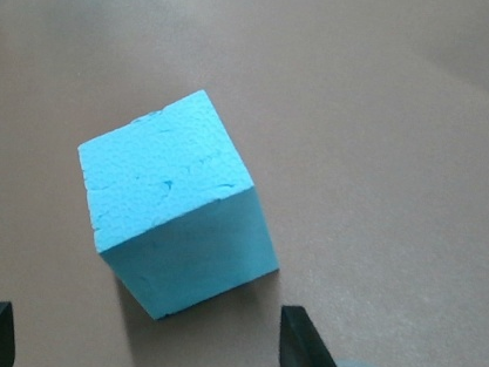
Find the depth of the block @ x=176, y=201. (Unit: millimeters)
163 millimetres.
The block @ x=176, y=201 — how wide is it in reality? (Unit: millimeters)
60 millimetres.
What's the physical length of the block @ x=176, y=201? (Unit: millimeters)
84 millimetres.
